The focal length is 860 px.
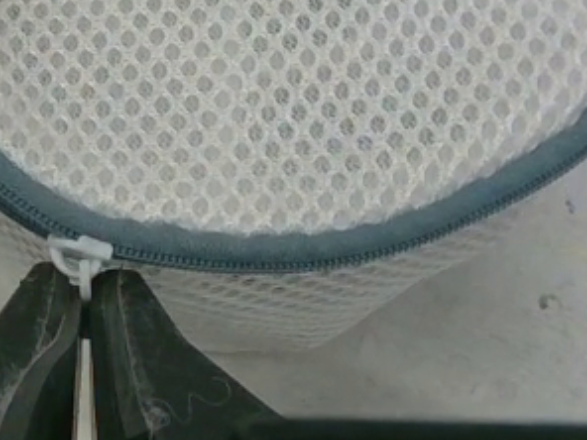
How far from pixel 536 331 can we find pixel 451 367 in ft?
0.088

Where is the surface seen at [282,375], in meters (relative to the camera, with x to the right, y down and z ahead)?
(-0.004, 0.045, 0.257)

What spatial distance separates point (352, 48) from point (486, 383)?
0.142m

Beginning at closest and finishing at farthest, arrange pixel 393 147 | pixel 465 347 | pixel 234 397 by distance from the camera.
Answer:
pixel 234 397 → pixel 393 147 → pixel 465 347

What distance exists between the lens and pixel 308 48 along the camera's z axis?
14.9cm

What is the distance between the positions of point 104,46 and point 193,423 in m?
0.082

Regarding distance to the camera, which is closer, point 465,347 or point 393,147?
point 393,147

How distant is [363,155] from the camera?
0.146m

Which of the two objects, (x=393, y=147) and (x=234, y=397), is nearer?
(x=234, y=397)

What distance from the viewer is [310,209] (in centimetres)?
14.3

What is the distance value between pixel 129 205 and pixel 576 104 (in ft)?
0.247

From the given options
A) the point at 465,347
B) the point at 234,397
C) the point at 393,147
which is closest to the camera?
the point at 234,397

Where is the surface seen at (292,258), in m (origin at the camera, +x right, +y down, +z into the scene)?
(-0.001, 0.006, 0.140)

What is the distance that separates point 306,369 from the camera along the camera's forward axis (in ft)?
0.847

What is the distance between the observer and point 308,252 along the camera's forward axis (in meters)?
0.140

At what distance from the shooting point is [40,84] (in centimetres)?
13.9

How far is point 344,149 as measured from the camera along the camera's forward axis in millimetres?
146

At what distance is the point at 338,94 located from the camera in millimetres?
151

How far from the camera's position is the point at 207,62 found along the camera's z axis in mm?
145

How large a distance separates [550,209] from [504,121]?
13.8 cm

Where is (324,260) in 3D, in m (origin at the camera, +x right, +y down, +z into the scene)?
(0.004, 0.006, 0.141)

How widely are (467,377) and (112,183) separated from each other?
0.507ft

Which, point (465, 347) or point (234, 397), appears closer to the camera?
point (234, 397)
